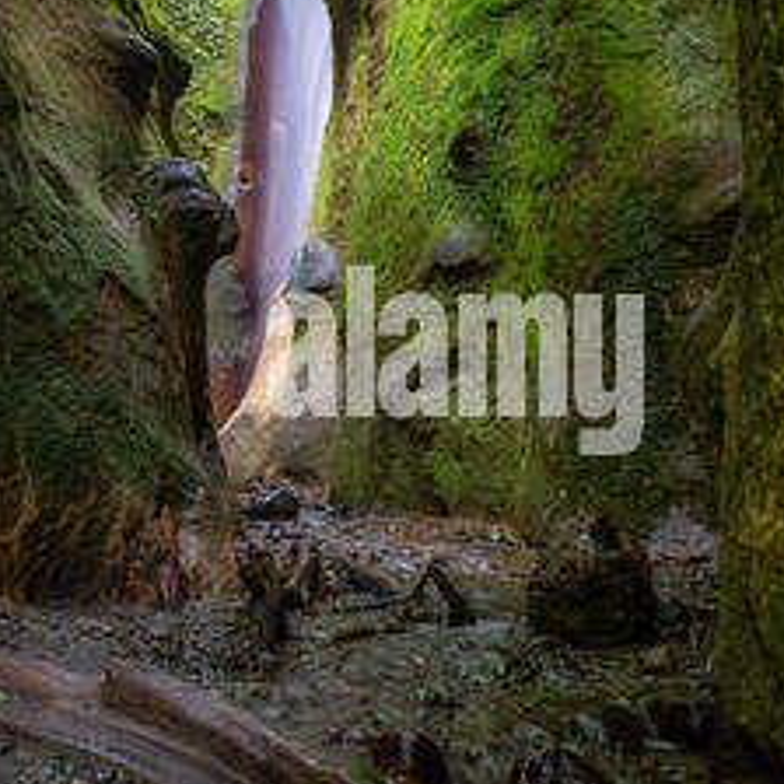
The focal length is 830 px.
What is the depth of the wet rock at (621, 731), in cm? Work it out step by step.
Opposite edges: (613, 702), (635, 756)
Actual size ≈ 22.0 cm
Size in pixels = √((635 − 613)² + (756 − 702)²) = 58 px
Distance = focal length × actual size / size in pixels = 830 × 22.0 / 58 = 314.8 cm
